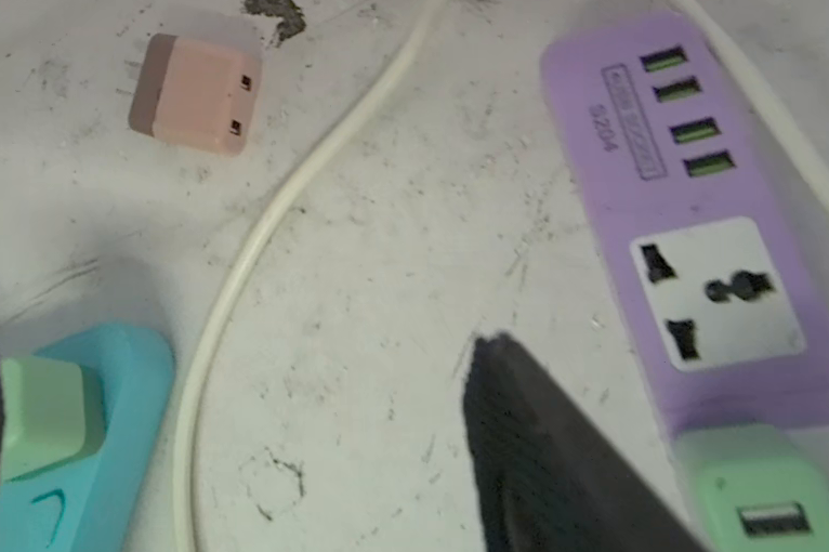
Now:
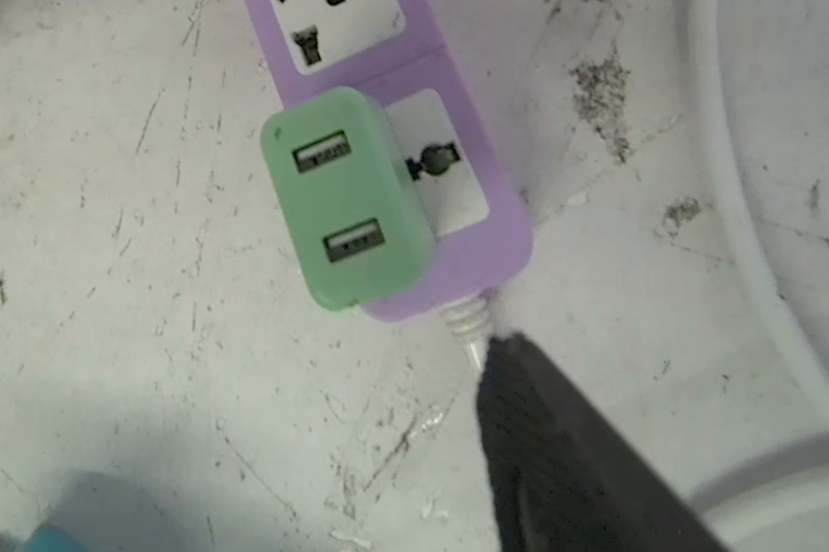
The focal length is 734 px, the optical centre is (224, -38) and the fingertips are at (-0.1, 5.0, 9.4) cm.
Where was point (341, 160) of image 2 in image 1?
[798, 536]
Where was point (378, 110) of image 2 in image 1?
[818, 473]
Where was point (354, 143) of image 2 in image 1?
[812, 520]
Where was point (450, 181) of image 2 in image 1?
out of view
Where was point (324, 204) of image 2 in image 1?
out of view
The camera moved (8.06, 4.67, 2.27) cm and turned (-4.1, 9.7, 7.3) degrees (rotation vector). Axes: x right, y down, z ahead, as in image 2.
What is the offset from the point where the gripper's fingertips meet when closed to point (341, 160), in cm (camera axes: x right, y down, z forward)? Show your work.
Match in image 1: (798, 536)
Lens distortion: small
Corrected for the turn = (798, 536) rotated by (4.1, -9.7, -7.3) degrees = (653, 343)
Parallax in x = 653 - 341 = 312 px
Pixels from centre = 653 - 224 = 429 px
Depth = (focal length × move right - pixels from centre × move ahead) / parallax = (734 × 8.06 - 429 × 2.27) / 312 = (5916.04 - 973.83) / 312 = 4942.21 / 312 = 15.8 cm
Right of the camera ≈ 2.6 cm
Down from the camera ≈ 4.0 cm
From the fingertips = (right, down, depth) - fingertips = (2.6, 4.0, 15.8) - (-0.1, 5.0, 9.4) = (2.7, -1.0, 6.4) cm
Would the fingertips close on that exact spot? no
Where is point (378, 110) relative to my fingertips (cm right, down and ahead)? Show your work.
Match in image 1: (818, 473)
Lens distortion: small
Corrected for the turn = (818, 473) rotated by (4.1, -9.7, -7.3) degrees = (664, 288)
Parallax in x = 664 - 378 = 286 px
Pixels from centre = 664 - 224 = 440 px
Depth = (focal length × move right - pixels from centre × move ahead) / parallax = (734 × 8.06 - 440 × 2.27) / 286 = (5916.04 - 998.8) / 286 = 4917.24 / 286 = 17.2 cm
Right of the camera ≈ 3.6 cm
Down from the camera ≈ 3.3 cm
From the fingertips = (right, down, depth) - fingertips = (3.6, 3.3, 17.2) - (-0.1, 5.0, 9.4) = (3.7, -1.7, 7.8) cm
Would the fingertips close on that exact spot? no
